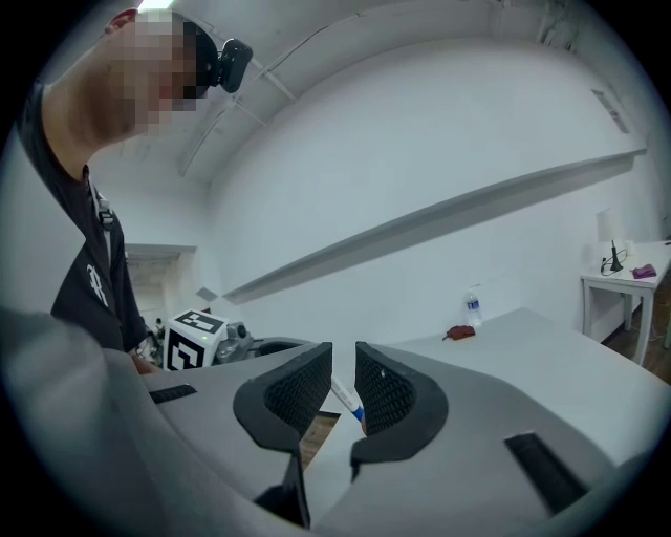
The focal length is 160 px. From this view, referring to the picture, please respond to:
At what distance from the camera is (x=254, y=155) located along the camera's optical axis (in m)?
1.161

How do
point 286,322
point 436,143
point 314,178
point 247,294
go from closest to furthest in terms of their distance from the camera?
point 436,143
point 314,178
point 286,322
point 247,294

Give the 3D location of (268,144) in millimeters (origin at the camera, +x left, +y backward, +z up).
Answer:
(575, -1086, 1033)

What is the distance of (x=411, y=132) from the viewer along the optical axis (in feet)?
2.234

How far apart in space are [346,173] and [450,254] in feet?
2.417

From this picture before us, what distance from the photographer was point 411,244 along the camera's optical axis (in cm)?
84.5

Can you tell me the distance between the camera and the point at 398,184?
72.6cm

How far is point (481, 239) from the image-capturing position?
2.234ft

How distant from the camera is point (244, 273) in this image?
3.940ft

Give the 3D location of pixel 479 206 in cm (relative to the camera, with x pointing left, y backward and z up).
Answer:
(-79.3, -67.2, 33.4)

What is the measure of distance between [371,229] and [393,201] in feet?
0.587

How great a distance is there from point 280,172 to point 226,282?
1093 mm

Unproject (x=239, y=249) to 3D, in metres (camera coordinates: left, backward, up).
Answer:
(0.833, -1.229, 0.146)

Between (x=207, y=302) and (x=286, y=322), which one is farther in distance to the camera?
(x=207, y=302)

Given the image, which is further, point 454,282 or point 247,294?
point 247,294

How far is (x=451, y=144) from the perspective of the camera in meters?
0.599

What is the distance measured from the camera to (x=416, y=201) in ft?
2.277

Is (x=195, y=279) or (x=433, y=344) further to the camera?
(x=195, y=279)

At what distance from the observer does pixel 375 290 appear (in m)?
0.933

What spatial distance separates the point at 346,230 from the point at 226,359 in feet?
2.579

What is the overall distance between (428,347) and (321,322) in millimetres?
704

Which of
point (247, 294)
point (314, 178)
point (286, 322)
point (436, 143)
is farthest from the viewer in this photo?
point (247, 294)

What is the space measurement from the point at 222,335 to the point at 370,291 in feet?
2.841
